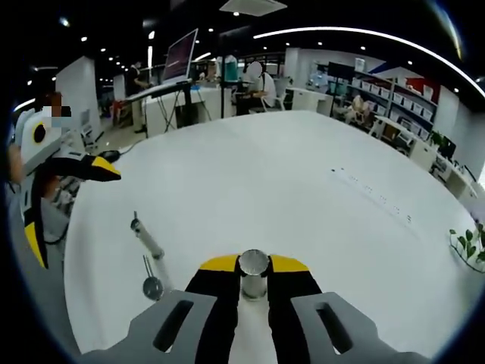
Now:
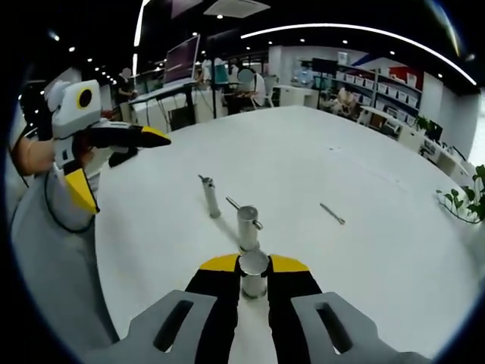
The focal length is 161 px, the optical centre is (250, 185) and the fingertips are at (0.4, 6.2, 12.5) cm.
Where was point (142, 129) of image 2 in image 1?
[93, 161]
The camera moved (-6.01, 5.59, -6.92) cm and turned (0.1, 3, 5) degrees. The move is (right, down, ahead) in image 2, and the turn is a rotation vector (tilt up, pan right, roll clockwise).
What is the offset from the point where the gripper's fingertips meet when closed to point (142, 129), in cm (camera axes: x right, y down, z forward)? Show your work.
In image 1: (93, 161)
Lens distortion: too large to triangulate
Estimated depth: about 17.5 cm
Right of the camera: about -14.8 cm
Down from the camera: about -7.7 cm
From the fingertips = (right, down, depth) - fingertips = (-14.8, -7.7, 17.5) - (0.4, 6.2, 12.5) = (-15.2, -13.9, 5.0) cm
Would closing now pinch that exact spot? no
